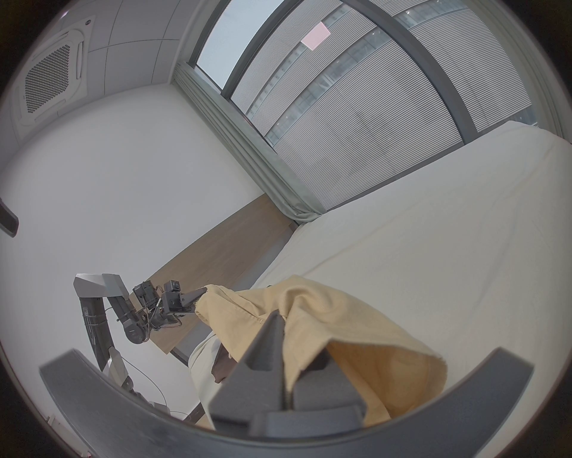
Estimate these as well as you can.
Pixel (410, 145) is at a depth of 31.6 inches.
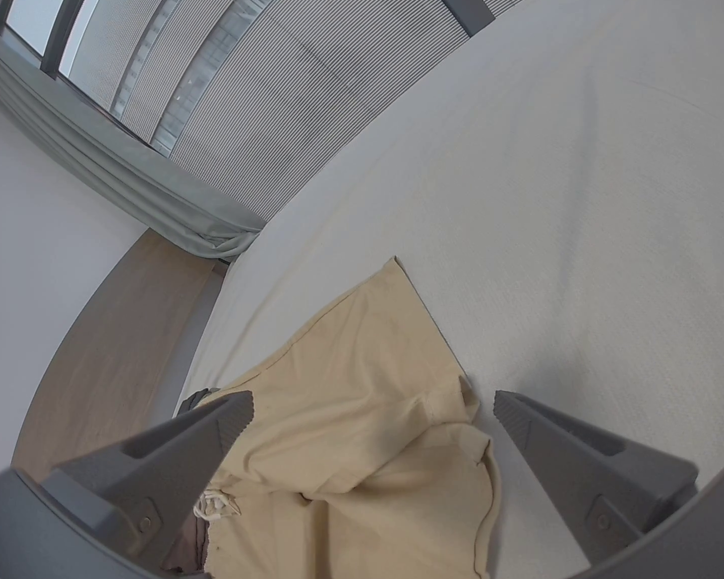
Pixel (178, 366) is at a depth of 35.3 inches.
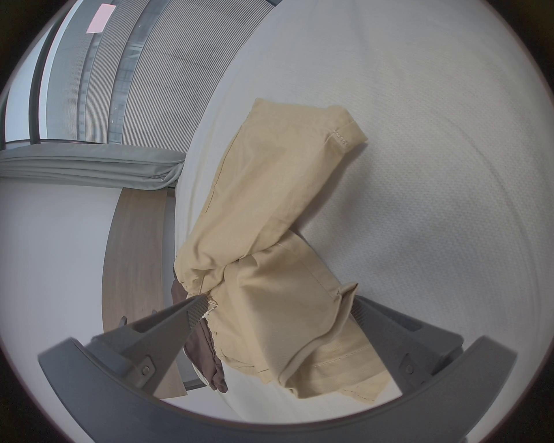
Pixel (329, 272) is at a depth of 4.3 inches.
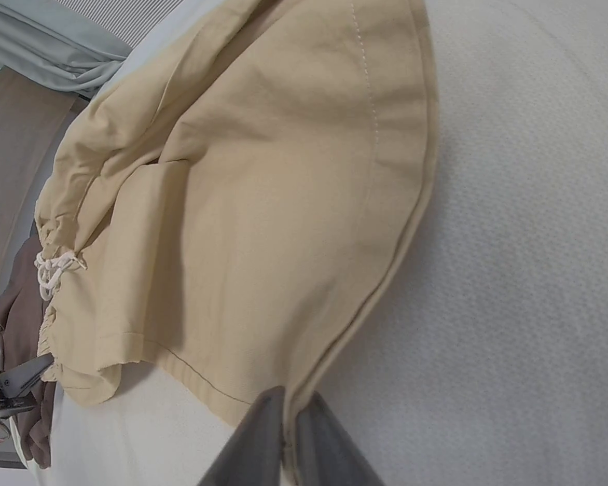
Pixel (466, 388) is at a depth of 2.2 inches.
